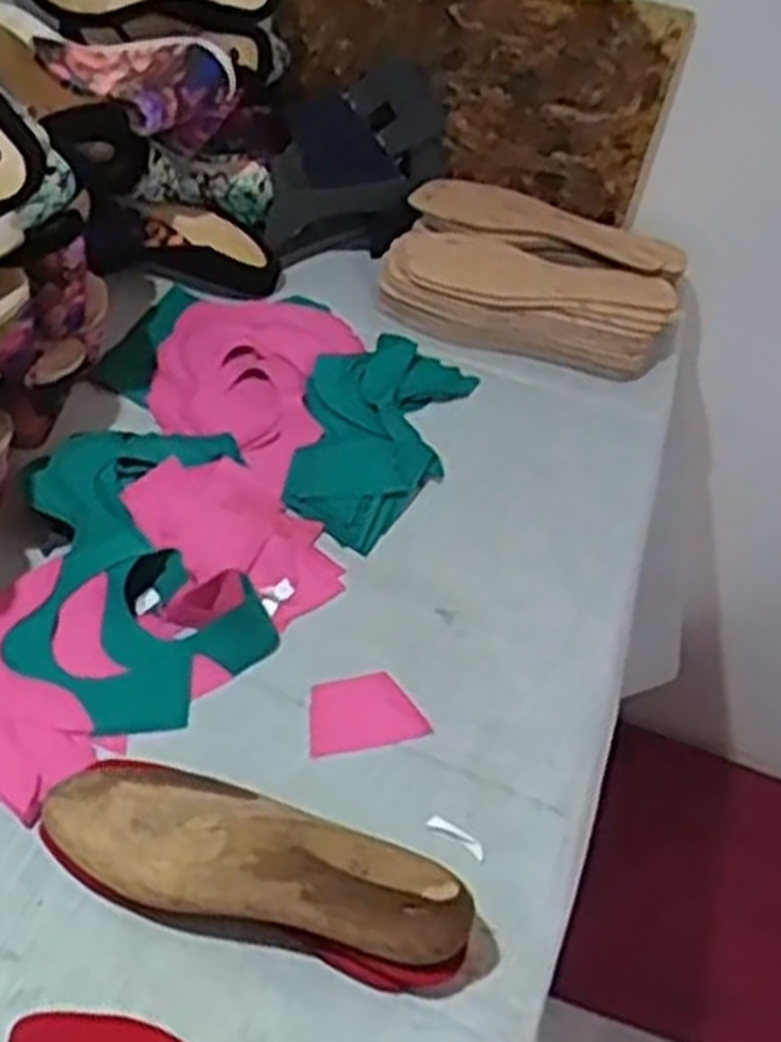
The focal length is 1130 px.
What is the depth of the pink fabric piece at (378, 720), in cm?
77.0
